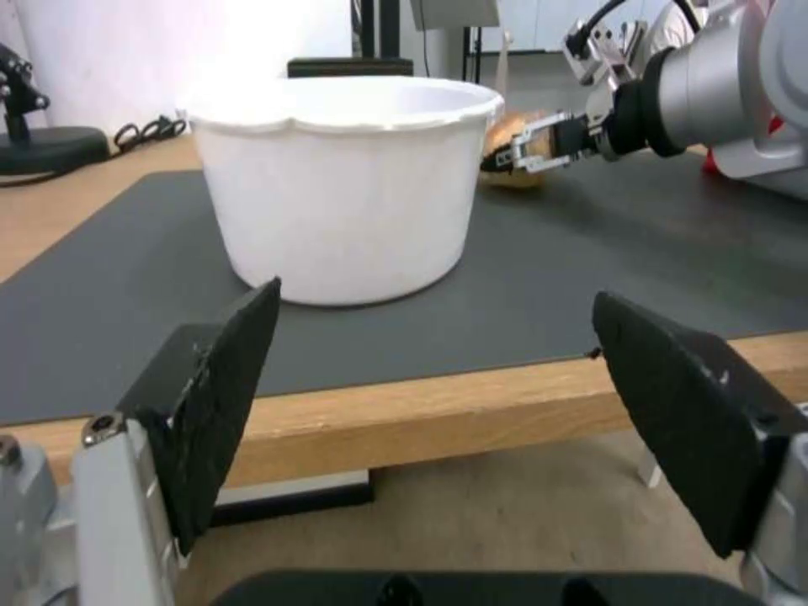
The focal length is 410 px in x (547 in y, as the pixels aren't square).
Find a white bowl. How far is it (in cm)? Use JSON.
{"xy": [341, 178], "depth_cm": 22.5}
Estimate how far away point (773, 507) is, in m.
0.073
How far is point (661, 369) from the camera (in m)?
0.098
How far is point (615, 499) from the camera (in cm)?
114.5
